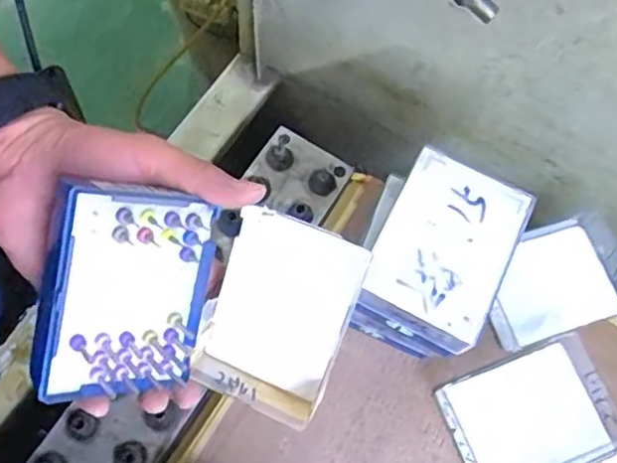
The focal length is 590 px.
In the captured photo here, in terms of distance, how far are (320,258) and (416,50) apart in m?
0.23

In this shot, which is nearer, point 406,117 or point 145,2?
point 406,117

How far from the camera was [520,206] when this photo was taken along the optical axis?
373 millimetres

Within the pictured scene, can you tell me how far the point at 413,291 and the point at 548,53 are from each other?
0.641ft

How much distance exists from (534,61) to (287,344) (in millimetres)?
261

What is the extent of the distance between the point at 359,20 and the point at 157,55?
1465mm

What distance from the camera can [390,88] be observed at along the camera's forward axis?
54.0 cm

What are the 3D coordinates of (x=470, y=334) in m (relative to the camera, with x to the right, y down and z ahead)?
(0.093, 0.059, 0.341)

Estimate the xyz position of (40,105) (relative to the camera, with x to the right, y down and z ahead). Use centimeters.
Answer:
(-14.3, -6.7, 31.7)

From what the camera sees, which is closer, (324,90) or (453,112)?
(453,112)

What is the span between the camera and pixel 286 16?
20.54 inches

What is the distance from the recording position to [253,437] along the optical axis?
410 mm

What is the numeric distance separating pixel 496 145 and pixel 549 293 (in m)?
0.14

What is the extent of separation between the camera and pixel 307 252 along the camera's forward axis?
1.082ft

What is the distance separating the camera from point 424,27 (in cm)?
44.8

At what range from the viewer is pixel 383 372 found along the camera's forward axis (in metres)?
0.43

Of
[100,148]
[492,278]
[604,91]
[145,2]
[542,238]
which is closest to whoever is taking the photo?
[100,148]

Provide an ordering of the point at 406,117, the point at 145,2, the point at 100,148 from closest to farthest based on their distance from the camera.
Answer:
the point at 100,148
the point at 406,117
the point at 145,2

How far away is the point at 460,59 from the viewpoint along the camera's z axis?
0.46 metres

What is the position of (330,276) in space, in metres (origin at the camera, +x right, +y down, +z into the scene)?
(0.012, 0.025, 0.330)

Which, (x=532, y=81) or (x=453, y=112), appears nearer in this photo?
(x=532, y=81)

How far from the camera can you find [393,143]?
60.5 cm

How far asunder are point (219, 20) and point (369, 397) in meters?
0.88
